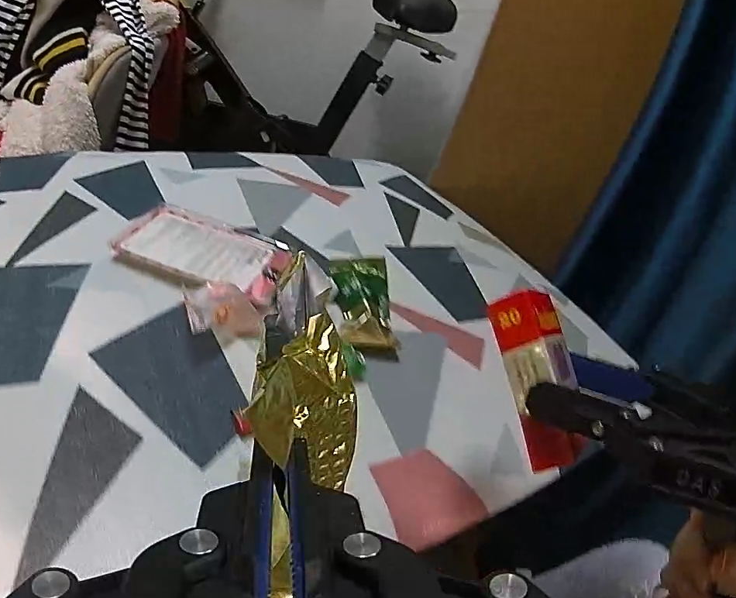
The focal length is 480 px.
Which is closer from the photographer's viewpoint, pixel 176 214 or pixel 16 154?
pixel 176 214

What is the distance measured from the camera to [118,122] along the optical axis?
699 mm

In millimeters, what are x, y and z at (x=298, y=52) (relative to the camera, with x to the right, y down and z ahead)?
(-180, -751, 1301)

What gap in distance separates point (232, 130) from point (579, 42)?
0.833 m

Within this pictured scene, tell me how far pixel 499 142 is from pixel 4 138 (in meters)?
0.853

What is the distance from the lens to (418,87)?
4.260ft

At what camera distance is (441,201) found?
2.583 feet

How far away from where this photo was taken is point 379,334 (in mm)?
412

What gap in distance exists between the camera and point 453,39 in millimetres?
1207

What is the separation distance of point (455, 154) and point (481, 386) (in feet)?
1.738

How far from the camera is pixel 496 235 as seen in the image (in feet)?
2.922

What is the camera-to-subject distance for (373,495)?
29.9 centimetres

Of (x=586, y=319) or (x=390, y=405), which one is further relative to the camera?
(x=586, y=319)

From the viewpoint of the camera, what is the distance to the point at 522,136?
78.0 cm

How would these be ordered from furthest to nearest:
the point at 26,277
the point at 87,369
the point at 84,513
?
the point at 26,277 → the point at 87,369 → the point at 84,513

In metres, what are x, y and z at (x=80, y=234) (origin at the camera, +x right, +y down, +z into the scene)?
(-0.280, -0.068, 0.405)

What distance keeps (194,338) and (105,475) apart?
5.50 inches

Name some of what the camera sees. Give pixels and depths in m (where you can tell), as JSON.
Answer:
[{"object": "exercise bike", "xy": [358, 68], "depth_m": 1.061}, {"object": "gold foil wrapper", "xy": [307, 409]}, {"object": "small clear wrapper", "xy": [222, 312]}]
